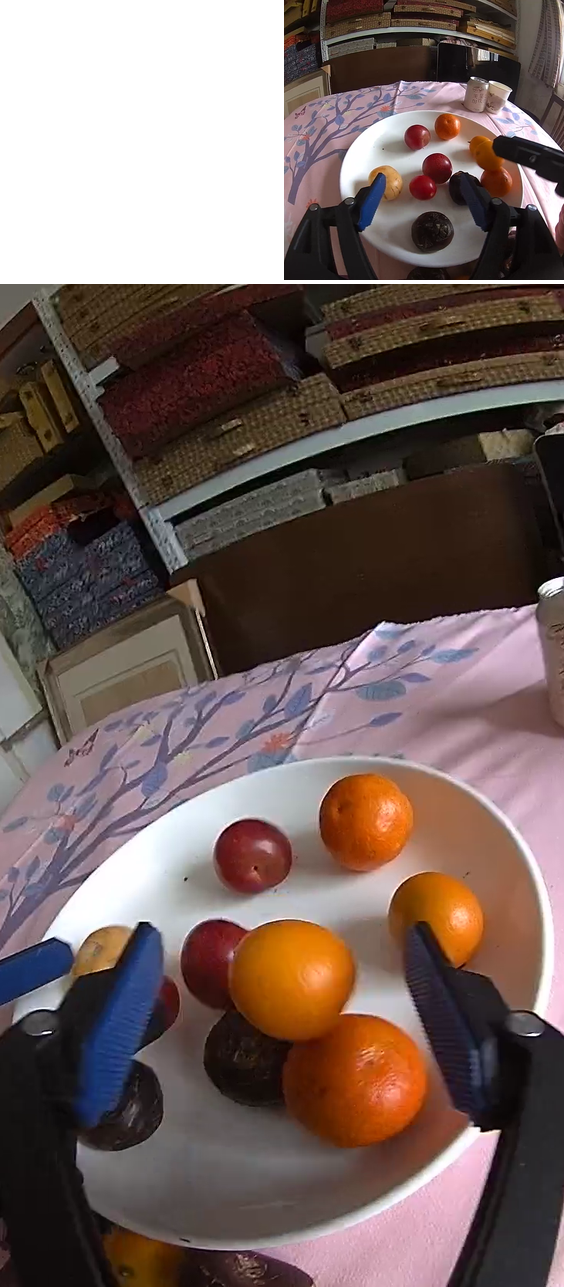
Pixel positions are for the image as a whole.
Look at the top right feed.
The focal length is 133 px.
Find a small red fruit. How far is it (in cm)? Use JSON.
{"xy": [422, 187], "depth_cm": 14.1}
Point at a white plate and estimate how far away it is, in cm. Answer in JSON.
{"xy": [355, 163], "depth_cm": 16.8}
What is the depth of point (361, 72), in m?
0.843
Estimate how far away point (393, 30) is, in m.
0.715
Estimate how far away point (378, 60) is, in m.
0.827
